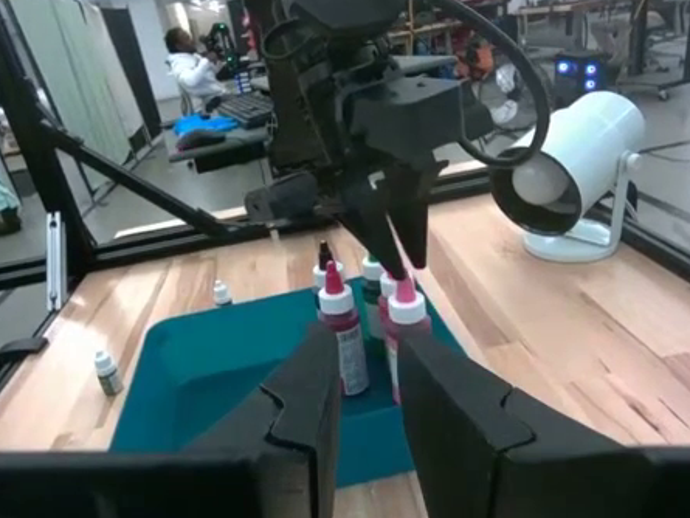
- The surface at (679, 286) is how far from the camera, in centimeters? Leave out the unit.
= 51.2
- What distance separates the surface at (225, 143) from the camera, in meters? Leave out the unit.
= 1.216
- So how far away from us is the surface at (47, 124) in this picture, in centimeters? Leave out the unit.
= 68.4
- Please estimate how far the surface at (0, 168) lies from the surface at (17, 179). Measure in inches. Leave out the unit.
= 14.9
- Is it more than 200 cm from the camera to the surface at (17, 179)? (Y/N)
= Y.
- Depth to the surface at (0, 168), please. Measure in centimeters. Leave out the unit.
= 387.2
